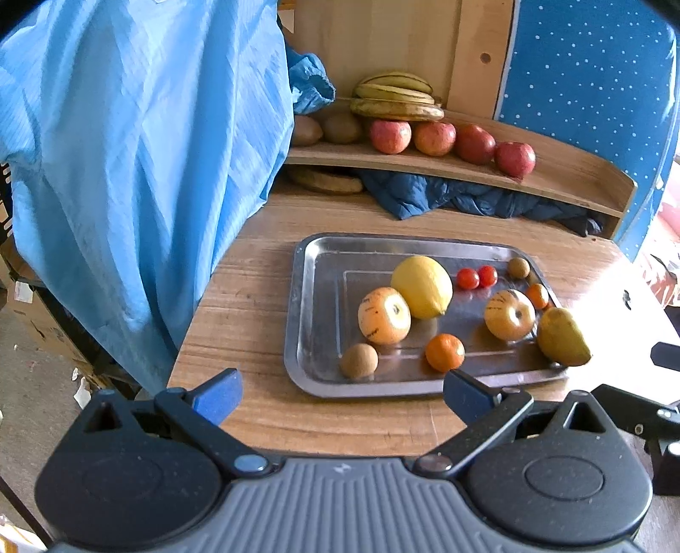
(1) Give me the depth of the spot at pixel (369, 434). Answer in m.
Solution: 0.22 metres from the camera.
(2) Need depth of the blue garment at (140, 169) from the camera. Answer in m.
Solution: I'd say 0.23 metres.
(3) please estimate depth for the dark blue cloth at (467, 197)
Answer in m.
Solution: 0.46 metres.
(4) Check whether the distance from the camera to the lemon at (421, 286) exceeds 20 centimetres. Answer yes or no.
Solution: Yes.
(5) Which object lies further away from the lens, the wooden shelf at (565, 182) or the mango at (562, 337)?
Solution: The wooden shelf is the farther one.
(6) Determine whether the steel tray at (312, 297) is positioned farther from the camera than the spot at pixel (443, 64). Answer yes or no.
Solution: No.
